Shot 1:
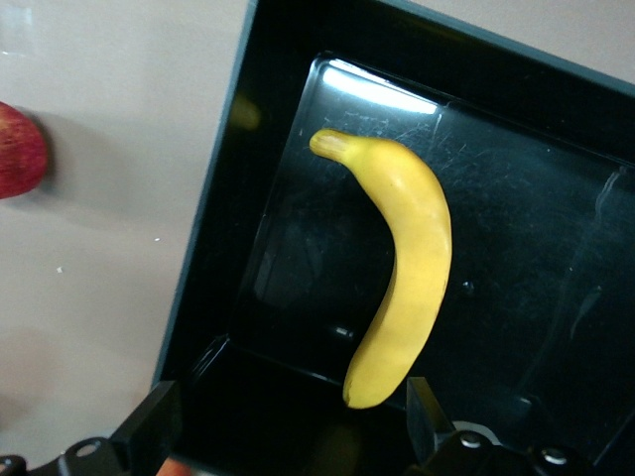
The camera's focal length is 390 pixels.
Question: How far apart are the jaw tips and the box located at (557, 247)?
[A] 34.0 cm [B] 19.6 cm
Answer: B

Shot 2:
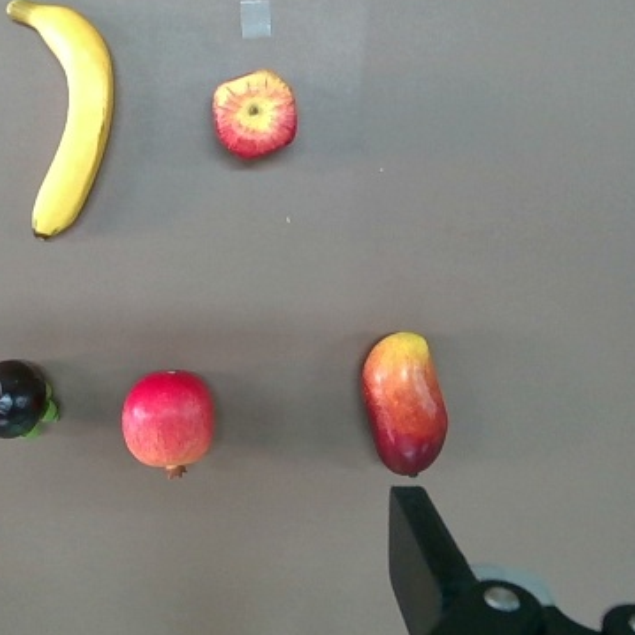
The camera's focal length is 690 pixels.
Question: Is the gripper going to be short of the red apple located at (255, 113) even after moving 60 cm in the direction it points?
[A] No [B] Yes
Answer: A

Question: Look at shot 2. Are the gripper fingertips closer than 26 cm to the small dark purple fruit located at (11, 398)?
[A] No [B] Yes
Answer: A

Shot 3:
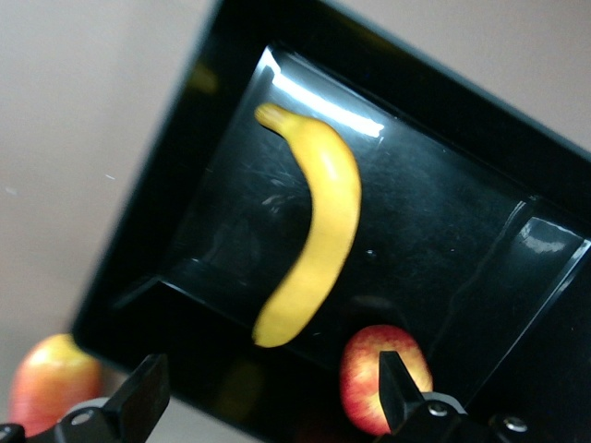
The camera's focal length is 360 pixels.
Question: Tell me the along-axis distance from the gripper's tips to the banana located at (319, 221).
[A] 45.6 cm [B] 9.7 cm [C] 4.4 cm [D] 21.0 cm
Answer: B

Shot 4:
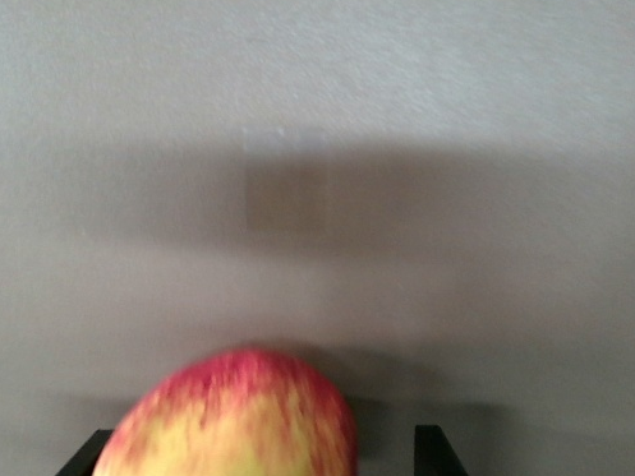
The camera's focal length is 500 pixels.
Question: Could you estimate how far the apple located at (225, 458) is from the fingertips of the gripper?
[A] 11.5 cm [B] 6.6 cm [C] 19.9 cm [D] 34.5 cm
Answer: B

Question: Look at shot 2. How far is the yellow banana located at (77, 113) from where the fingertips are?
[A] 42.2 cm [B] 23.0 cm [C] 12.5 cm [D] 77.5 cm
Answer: A

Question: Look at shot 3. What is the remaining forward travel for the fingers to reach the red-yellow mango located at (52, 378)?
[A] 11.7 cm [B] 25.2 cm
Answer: A

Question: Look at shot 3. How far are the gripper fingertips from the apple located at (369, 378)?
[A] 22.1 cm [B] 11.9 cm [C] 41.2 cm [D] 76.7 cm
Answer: B

